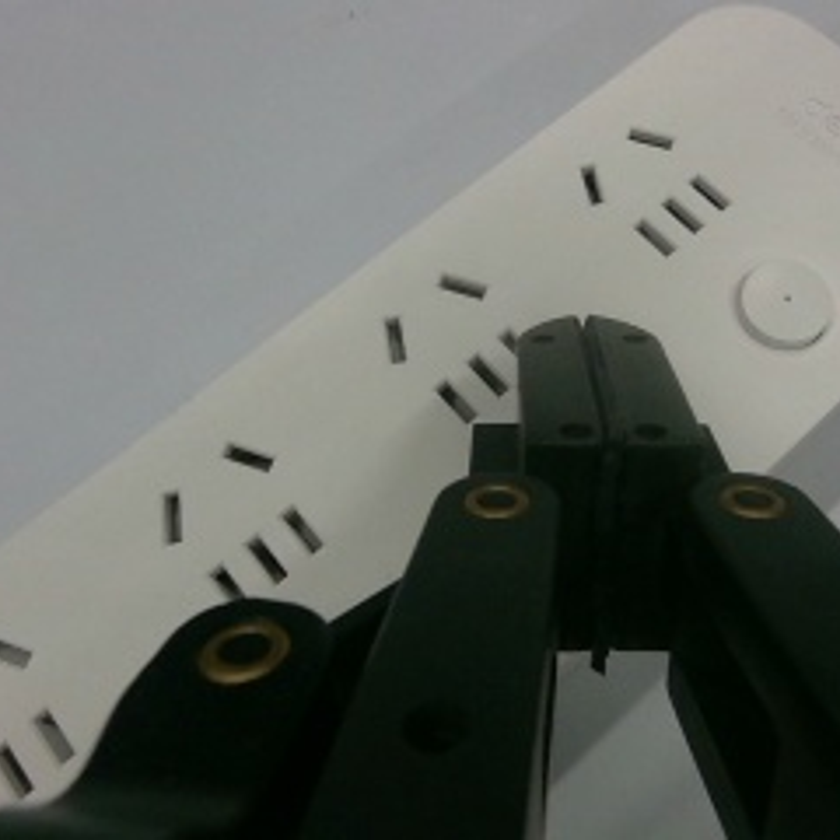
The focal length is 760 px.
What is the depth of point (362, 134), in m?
0.170
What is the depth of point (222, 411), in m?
0.117
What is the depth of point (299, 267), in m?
0.160
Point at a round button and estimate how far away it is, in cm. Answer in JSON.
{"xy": [785, 306], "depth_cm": 11.9}
